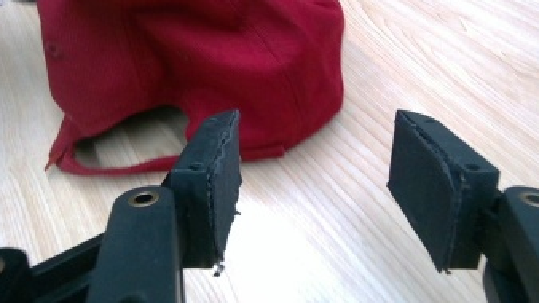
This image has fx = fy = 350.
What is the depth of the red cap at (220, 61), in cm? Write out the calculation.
True size: about 16.6 cm
Opposite edges: (48, 69), (338, 56)
Size in pixels = sqrt((338 - 48)^2 + (69 - 56)^2) = 290 px
Distance = focal length * true size / size in pixels = 350 * 16.6 / 290 = 20.0 cm
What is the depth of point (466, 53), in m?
0.294
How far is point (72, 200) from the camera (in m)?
0.193
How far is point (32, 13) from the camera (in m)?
0.308
